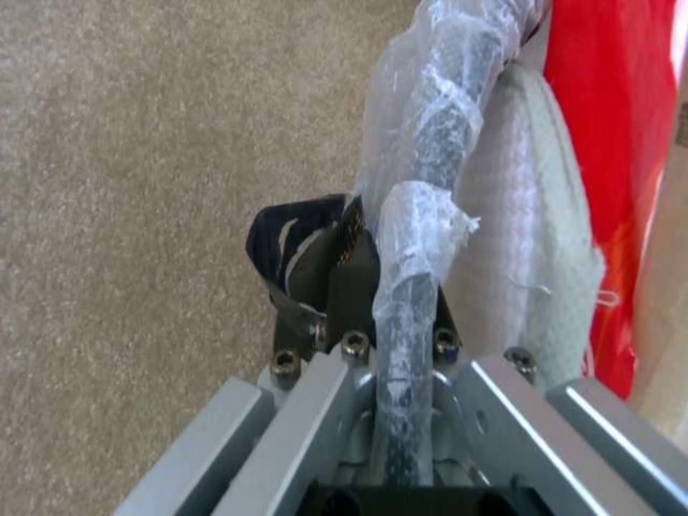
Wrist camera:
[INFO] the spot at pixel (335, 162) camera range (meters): 0.435
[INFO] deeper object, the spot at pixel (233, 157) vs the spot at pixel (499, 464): spot at pixel (233, 157)
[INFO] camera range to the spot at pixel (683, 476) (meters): 0.064
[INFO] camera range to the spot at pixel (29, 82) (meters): 0.328
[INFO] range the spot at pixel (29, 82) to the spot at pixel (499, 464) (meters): 0.445
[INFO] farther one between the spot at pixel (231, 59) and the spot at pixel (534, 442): spot at pixel (231, 59)
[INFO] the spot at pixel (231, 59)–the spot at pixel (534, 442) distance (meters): 0.436
